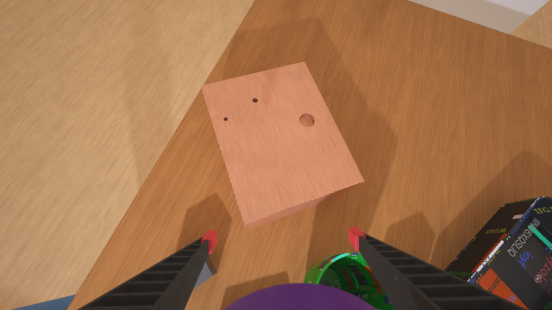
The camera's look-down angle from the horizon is 68°.
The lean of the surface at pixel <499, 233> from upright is 0°.
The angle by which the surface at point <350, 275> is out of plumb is 11°.
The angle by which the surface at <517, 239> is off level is 0°.
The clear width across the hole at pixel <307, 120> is 18 mm.
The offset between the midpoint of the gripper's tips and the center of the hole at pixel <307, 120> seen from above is 135 mm.
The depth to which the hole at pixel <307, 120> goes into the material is 7 mm.
